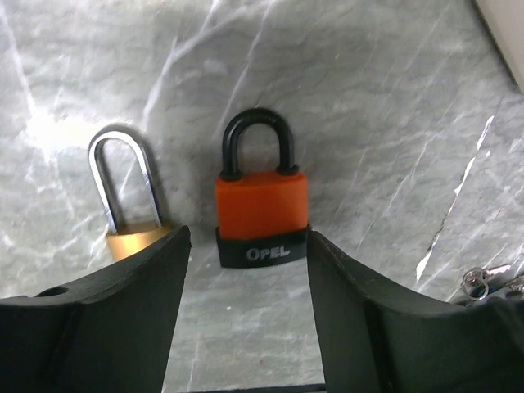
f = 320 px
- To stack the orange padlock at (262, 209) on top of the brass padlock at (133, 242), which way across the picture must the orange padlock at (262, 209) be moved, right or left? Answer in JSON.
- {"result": "left"}
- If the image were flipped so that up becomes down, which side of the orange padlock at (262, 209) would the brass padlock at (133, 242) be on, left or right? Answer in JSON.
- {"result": "left"}
